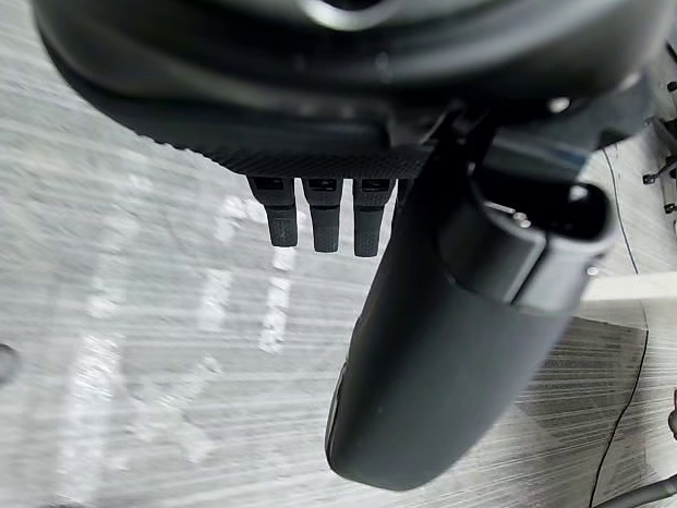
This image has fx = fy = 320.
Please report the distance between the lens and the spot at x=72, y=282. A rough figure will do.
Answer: around 0.49 meters
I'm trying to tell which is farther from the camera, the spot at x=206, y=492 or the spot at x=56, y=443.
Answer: the spot at x=206, y=492
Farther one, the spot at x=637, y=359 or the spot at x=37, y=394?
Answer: the spot at x=637, y=359
